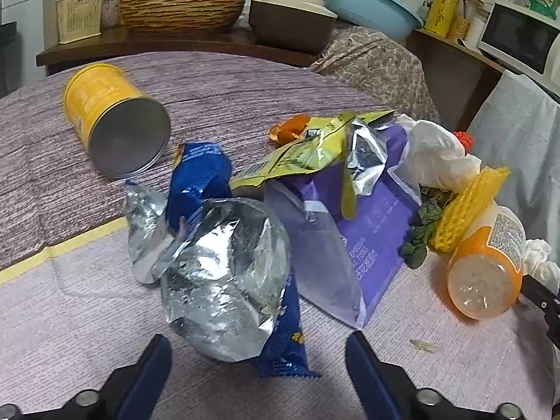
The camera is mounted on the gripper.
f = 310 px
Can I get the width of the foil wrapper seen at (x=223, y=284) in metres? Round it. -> roughly 0.05 m
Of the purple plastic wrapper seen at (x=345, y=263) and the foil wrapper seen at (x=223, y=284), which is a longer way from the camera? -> the purple plastic wrapper
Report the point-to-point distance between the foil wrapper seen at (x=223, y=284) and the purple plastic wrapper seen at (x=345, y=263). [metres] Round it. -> roughly 0.06 m
